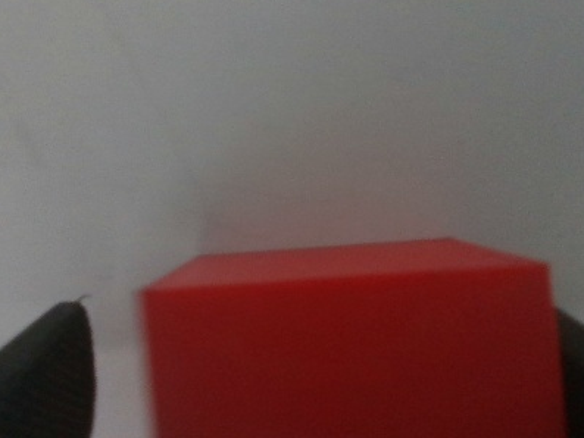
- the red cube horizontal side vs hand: Right.
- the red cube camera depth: 0.088 meters.
